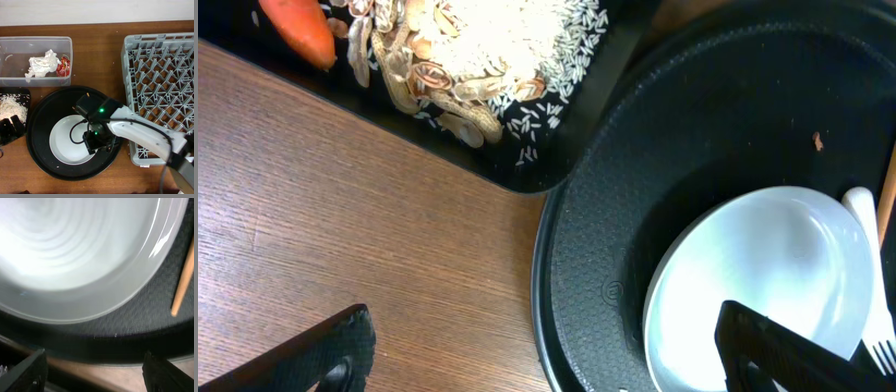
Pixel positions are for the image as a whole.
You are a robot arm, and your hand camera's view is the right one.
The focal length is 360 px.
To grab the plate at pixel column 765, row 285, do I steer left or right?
Right.
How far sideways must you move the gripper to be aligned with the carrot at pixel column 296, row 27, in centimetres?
Left: 11.6 cm.
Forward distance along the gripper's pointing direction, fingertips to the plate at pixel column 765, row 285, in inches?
5.6 in.
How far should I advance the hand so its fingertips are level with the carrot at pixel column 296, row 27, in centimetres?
11.0 cm.
